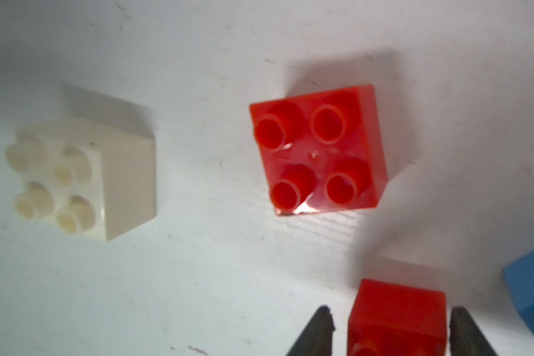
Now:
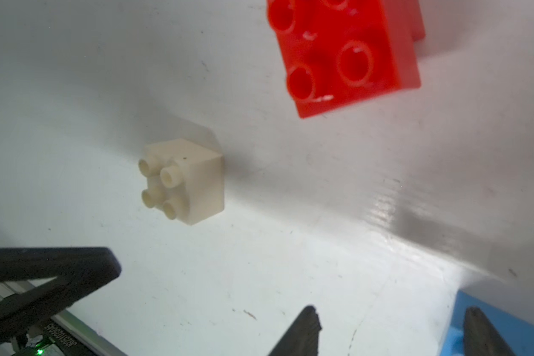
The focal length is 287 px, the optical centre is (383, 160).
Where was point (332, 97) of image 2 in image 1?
moved
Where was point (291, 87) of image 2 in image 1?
moved
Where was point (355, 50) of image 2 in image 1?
moved
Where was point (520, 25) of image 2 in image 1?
out of view
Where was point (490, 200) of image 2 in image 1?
[521, 182]
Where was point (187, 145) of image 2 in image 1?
[93, 127]
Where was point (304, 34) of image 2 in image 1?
moved
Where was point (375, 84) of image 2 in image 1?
moved
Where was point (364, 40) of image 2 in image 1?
moved
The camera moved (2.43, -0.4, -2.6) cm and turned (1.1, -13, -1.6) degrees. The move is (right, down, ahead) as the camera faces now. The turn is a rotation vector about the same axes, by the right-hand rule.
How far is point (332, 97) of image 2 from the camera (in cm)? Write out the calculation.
Match in image 1: it moved, so can't triangulate
Estimated depth ~ 7.9 cm
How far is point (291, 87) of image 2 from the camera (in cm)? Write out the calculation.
Match in image 1: it moved, so can't triangulate
Estimated depth ~ 7.8 cm
